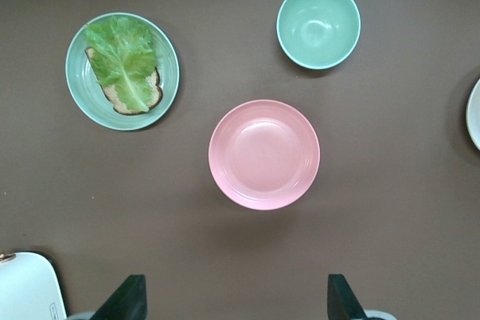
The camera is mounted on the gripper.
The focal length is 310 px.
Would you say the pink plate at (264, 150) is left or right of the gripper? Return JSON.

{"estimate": "right"}

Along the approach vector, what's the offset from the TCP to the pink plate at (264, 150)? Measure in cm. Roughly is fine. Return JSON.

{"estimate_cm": 41}

